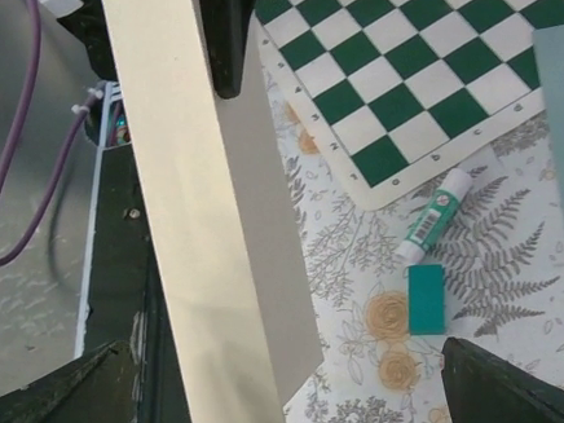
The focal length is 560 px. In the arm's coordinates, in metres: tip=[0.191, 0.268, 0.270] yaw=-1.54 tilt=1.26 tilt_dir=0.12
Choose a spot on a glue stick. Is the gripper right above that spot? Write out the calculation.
Glue stick: at (439, 212)
Where the gripper would land: (286, 353)
Offset right in the image ≈ 0.042 m
Offset up in the image ≈ 0.164 m
Image right, in the arm's axes = (cos(yaw), sin(yaw)) = (cos(-1.54), sin(-1.54)) = (0.031, -1.000)
Image up, in the arm's axes = (-sin(yaw), cos(yaw)) = (1.000, 0.031)
Move = offset right × image right + offset up × image up = 0.042 × (0.031, -1.000) + 0.164 × (1.000, 0.031) = (0.165, -0.037) m
Target = tip + move = (0.191, 0.268) + (0.165, -0.037) = (0.356, 0.231) m
Distance to move = √(0.165² + (-0.037)²) = 0.169 m
Lined up (within 0.02 m)? 0.169 ≥ 0.02, so no
